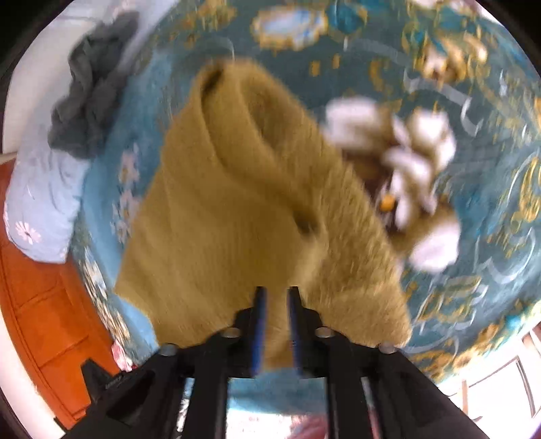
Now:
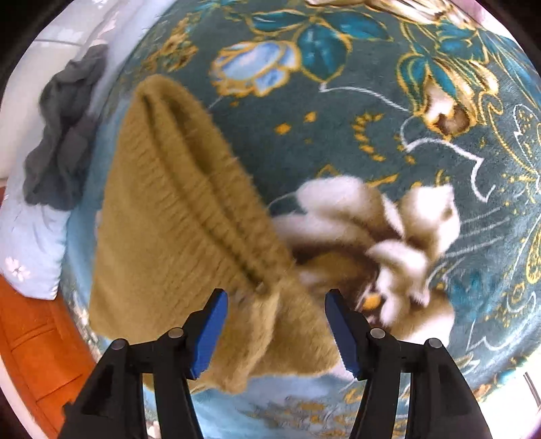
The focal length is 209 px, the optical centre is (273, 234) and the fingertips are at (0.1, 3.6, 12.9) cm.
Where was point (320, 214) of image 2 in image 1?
[344, 125]
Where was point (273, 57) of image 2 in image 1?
[305, 20]
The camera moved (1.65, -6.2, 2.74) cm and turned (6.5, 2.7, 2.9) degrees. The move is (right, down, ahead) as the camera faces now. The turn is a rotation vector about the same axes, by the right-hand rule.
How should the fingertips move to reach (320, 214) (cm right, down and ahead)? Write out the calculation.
Same point in image 1: (344, 125)
Lens distortion: too large to triangulate
Depth by eye ≈ 14.2 cm
Right of the camera = (x − centre x) × depth / focal length = (320 − 273) × 14.2 / 209 = 3.2 cm
Down from the camera = (y − centre y) × depth / focal length = (214 − 234) × 14.2 / 209 = -1.4 cm
Offset = (right, down, depth) − fingertips = (3.2, -1.4, 14.2) − (0.1, 3.6, 12.9) = (3.1, -5.0, 1.3) cm
Would the fingertips close on that exact spot? no
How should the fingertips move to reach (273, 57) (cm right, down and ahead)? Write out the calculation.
Same point in image 1: (305, 20)
Lens distortion: too large to triangulate
Depth by eye ≈ 12.9 cm
Right of the camera ≈ 0.0 cm
Down from the camera ≈ -15.1 cm
Offset = (right, down, depth) − fingertips = (0.0, -15.1, 12.9) − (0.1, 3.6, 12.9) = (-0.1, -18.7, 0.0) cm
Would the fingertips close on that exact spot? no
